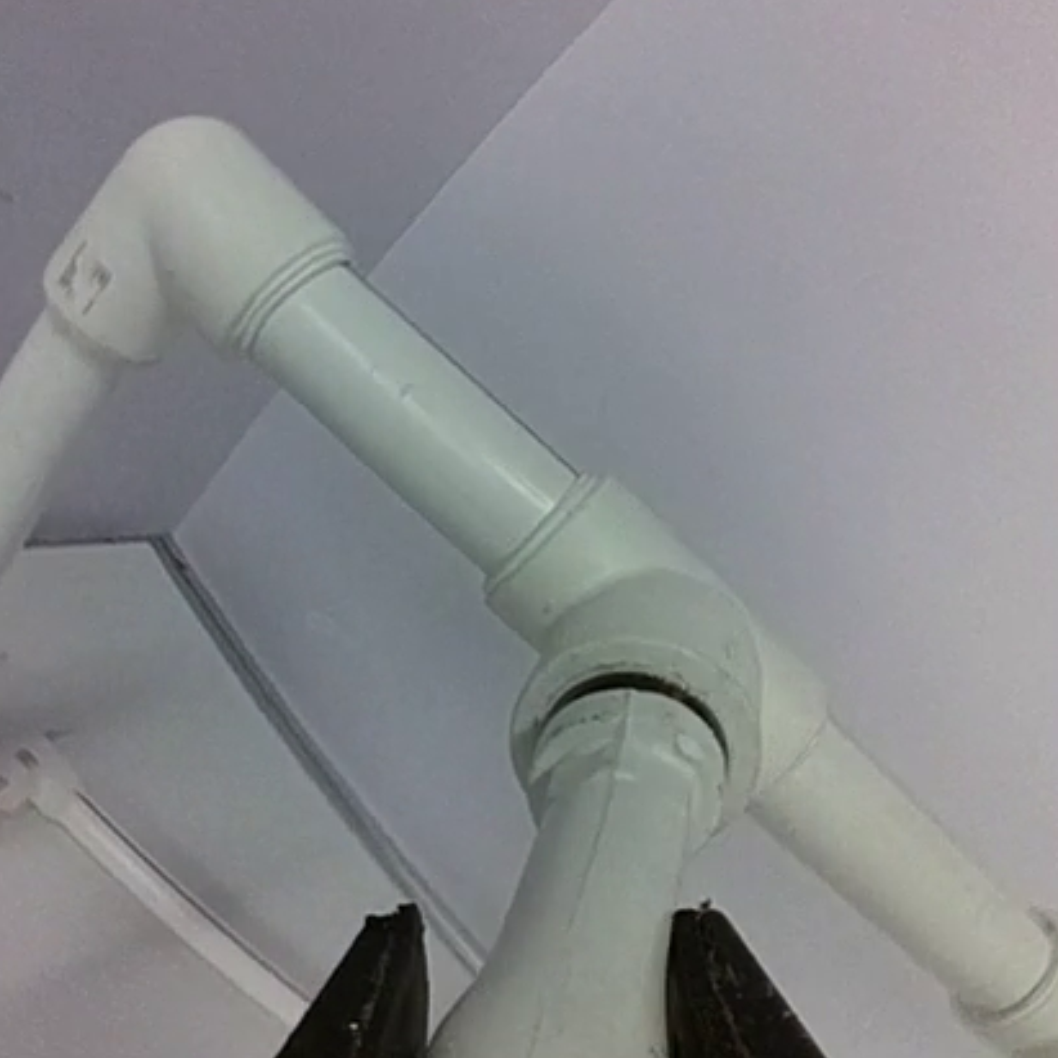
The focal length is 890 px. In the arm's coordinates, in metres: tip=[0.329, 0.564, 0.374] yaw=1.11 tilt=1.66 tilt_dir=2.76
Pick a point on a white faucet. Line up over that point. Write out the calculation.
White faucet: pixel (598, 845)
Where the gripper would land: (559, 951)
Error right in the image ≈ -0.004 m
Error up in the image ≈ 0.007 m
Image right, in the arm's axes = (cos(yaw), sin(yaw)) = (cos(1.11), sin(1.11)) = (0.445, 0.896)
Image up, in the arm's axes = (-sin(yaw), cos(yaw)) = (-0.896, 0.445)
Move = error right × image right + error up × image up = -0.004 × (0.445, 0.896) + 0.007 × (-0.896, 0.445) = (-0.008, 0.000) m
Goal = tip + move = (0.329, 0.564) + (-0.008, 0.000) = (0.321, 0.564) m
Length of the move = √((-0.008)² + 0.000²) = 0.008 m
Lined up already (within 0.02 m)? 0.008 < 0.02, so yes
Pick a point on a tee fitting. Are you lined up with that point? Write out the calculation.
Tee fitting: pixel (649, 637)
Where the gripper would land: (559, 951)
Error right in the image ≈ 0.001 m
Error up in the image ≈ 0.048 m
Image right, in the arm's axes = (cos(yaw), sin(yaw)) = (cos(1.11), sin(1.11)) = (0.445, 0.896)
Image up, in the arm's axes = (-sin(yaw), cos(yaw)) = (-0.896, 0.445)
Move = error right × image right + error up × image up = 0.001 × (0.445, 0.896) + 0.048 × (-0.896, 0.445) = (-0.043, 0.022) m
Goal = tip + move = (0.329, 0.564) + (-0.043, 0.022) = (0.286, 0.586) m
Length of the move = √((-0.043)² + 0.022²) = 0.048 m
Lined up (within 0.02 m)? 0.048 ≥ 0.02, so no
